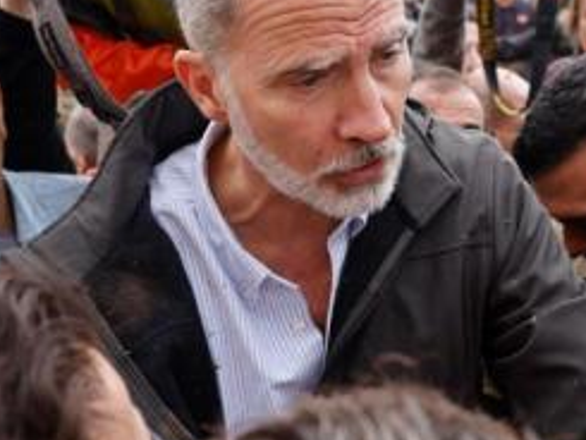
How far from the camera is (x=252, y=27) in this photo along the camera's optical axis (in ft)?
6.30

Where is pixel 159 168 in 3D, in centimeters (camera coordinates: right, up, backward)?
(-23, 9, -213)

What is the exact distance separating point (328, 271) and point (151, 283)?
0.29 meters

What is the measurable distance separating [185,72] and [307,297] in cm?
43

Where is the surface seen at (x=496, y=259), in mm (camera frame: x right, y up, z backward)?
(323, -63, -1939)

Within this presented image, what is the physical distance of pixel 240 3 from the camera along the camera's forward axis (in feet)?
6.30

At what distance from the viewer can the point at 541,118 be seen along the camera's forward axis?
2.67 meters

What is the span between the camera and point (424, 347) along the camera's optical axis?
1.89 metres

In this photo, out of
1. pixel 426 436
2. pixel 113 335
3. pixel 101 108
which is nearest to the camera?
pixel 426 436

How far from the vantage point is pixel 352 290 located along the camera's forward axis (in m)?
1.94

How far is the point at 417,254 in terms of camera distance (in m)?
1.93

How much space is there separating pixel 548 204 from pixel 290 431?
1.80m

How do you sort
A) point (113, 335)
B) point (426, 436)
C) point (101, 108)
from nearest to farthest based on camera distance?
point (426, 436) → point (113, 335) → point (101, 108)

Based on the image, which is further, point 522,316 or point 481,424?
point 522,316

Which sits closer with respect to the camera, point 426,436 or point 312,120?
point 426,436

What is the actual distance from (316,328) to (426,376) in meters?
0.21

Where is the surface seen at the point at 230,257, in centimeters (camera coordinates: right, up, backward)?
(-10, -6, -201)

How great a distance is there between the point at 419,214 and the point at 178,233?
395 mm

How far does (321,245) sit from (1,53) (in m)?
1.38

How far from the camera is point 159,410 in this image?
1.72 m

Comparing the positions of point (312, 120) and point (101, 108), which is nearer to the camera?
point (312, 120)

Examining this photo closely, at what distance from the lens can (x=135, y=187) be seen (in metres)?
2.01

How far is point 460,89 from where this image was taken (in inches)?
143
